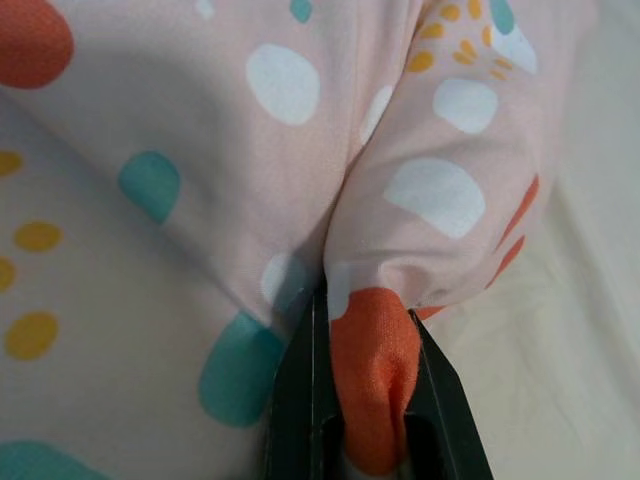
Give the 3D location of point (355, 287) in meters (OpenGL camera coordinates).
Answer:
(0.007, -0.010, -0.074)

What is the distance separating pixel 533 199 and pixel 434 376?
6.2 centimetres

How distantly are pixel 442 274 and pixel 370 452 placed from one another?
36mm

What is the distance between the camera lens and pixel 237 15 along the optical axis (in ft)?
0.246

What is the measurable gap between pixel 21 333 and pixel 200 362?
0.031 metres

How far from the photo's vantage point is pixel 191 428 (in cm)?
7.3

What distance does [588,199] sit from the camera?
33.5cm

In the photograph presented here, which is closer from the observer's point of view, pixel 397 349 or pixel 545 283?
pixel 397 349

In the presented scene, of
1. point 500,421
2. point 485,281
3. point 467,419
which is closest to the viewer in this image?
point 467,419

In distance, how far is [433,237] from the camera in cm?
8.0

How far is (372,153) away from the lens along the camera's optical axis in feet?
0.309

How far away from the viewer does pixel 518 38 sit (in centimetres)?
12.1

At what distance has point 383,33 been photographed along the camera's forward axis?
101 millimetres

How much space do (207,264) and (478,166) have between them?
0.063 m

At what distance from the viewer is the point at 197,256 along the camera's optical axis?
0.079 m

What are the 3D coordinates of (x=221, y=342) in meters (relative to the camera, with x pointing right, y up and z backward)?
(-0.019, -0.021, -0.078)

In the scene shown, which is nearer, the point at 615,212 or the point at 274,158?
the point at 274,158

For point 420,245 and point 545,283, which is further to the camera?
point 545,283

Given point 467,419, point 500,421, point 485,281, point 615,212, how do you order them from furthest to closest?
point 615,212
point 500,421
point 485,281
point 467,419

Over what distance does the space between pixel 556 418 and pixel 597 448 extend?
0.110ft

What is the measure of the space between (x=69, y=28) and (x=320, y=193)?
0.174 feet

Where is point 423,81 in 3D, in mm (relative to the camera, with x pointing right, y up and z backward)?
(27, 39, -103)

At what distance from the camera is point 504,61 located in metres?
0.114
